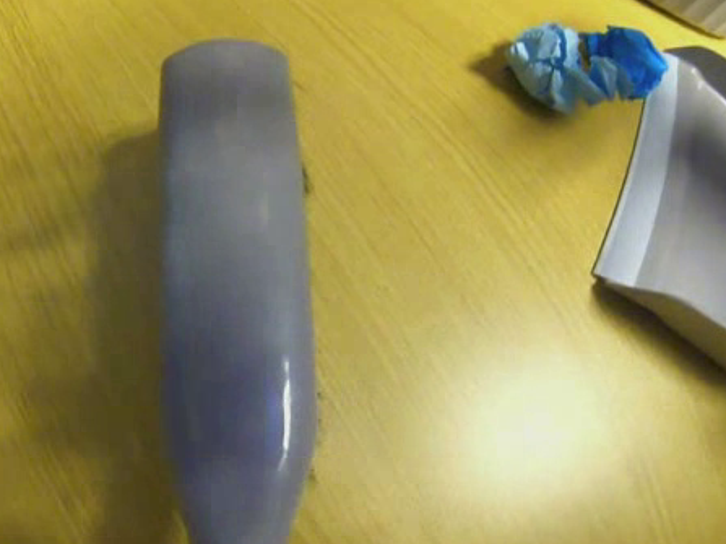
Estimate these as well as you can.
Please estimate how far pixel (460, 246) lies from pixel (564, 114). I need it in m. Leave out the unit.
0.096
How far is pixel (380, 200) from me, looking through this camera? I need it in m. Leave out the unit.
0.173
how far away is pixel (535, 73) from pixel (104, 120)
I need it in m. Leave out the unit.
0.168
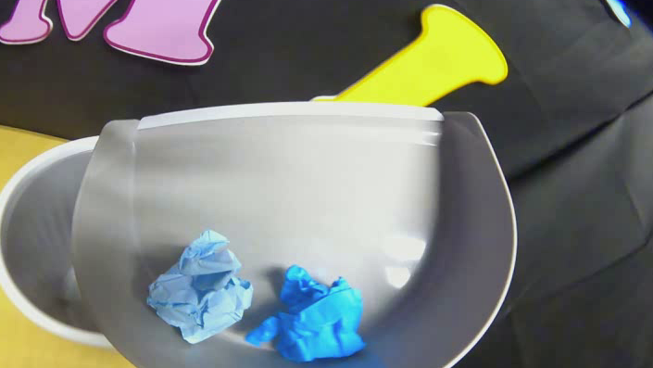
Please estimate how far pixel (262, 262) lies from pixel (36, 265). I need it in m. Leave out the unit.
0.260
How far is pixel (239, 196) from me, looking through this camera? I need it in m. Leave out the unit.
0.146
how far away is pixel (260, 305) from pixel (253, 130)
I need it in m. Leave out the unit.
0.102
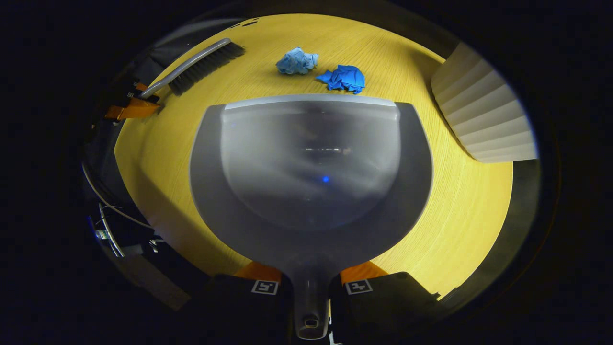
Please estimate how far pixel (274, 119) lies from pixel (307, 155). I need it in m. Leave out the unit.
0.054
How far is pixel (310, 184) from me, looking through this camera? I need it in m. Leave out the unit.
0.144
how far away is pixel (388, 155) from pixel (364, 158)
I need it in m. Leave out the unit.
0.027
